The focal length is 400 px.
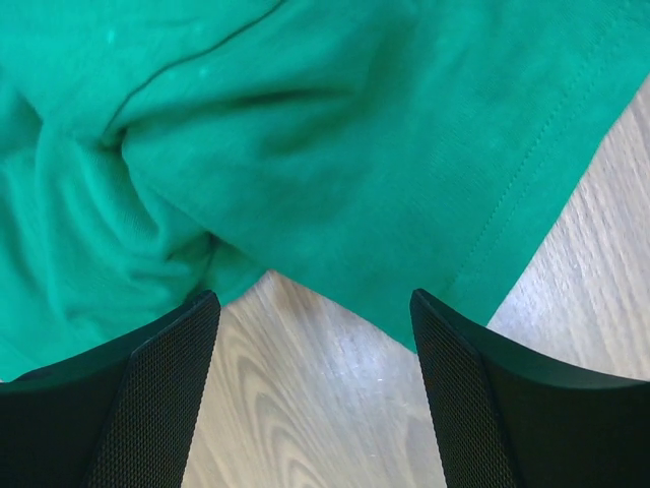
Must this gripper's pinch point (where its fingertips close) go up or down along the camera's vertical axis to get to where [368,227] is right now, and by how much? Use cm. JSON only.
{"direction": "up", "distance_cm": 2.7}

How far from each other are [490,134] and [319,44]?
0.249 feet

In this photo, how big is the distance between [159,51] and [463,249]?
129 mm

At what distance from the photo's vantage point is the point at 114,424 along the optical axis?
0.259 ft

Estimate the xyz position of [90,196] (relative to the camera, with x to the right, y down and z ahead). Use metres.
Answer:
(-0.082, -0.018, 0.139)

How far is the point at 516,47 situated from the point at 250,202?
0.364 feet

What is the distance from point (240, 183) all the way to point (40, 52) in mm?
68

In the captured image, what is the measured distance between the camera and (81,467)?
0.228 feet

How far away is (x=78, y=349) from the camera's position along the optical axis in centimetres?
18.7

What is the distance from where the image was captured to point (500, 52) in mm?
145

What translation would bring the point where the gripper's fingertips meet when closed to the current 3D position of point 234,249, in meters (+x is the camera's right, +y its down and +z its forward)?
(-0.035, -0.018, 0.024)

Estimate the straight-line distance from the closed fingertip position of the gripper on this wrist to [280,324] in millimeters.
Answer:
49

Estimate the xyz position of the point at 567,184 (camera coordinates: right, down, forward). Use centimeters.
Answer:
(9.2, -2.4, 15.2)

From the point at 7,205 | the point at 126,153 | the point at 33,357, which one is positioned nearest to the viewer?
the point at 126,153

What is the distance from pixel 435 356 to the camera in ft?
0.392

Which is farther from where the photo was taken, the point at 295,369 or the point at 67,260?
the point at 295,369

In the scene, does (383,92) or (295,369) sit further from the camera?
(295,369)

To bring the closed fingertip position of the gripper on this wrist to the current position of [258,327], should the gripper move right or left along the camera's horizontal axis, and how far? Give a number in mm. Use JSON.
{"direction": "left", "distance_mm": 28}

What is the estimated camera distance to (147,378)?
0.304 ft

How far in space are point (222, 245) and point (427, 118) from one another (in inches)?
3.85

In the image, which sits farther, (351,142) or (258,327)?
(258,327)

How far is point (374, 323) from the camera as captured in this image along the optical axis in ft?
0.578

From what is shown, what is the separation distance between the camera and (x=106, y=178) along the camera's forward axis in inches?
5.36

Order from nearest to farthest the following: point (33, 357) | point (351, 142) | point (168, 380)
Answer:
1. point (168, 380)
2. point (351, 142)
3. point (33, 357)

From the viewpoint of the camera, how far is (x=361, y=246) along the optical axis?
164mm

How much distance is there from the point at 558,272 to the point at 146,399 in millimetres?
154

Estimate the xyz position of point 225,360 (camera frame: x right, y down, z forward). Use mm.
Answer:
(-51, 57, 202)
